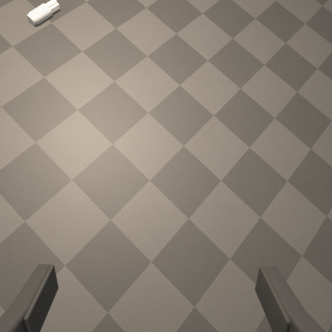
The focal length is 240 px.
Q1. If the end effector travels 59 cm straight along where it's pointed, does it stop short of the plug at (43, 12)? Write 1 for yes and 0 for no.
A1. 0

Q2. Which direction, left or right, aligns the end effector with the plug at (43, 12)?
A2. Left

